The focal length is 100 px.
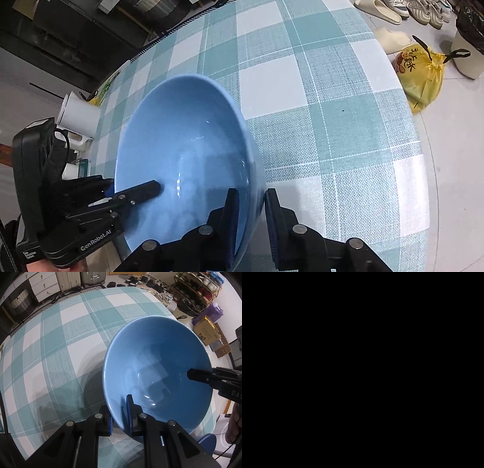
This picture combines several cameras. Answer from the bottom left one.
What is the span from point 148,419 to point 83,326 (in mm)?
222

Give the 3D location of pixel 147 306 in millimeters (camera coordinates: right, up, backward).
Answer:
(87, 206, -247)

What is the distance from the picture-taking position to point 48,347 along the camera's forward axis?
17.0 cm

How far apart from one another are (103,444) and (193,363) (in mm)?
223

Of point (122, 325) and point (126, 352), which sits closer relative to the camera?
point (126, 352)

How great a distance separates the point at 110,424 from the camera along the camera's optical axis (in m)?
0.072

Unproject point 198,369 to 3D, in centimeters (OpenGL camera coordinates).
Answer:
(13.6, 0.3, -12.5)

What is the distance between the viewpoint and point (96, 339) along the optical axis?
0.190m

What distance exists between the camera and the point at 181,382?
15.5 cm

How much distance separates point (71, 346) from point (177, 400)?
242 millimetres

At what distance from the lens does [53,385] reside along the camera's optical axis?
15.3 cm

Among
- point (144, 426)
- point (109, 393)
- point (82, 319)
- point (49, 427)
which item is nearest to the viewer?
point (144, 426)

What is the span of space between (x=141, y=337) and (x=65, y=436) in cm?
14.5

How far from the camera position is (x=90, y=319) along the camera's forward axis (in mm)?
203

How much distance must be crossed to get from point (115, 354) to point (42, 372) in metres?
0.173

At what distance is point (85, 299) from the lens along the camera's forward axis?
0.738 ft

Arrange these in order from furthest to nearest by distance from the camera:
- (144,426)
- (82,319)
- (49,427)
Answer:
(82,319), (49,427), (144,426)

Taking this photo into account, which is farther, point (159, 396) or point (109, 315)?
point (109, 315)

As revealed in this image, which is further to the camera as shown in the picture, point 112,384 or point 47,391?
point 47,391

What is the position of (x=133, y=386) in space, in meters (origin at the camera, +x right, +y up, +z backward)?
(0.020, -0.028, -0.153)

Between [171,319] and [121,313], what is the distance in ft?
0.510

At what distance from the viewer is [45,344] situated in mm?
172

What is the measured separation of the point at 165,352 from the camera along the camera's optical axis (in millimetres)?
155
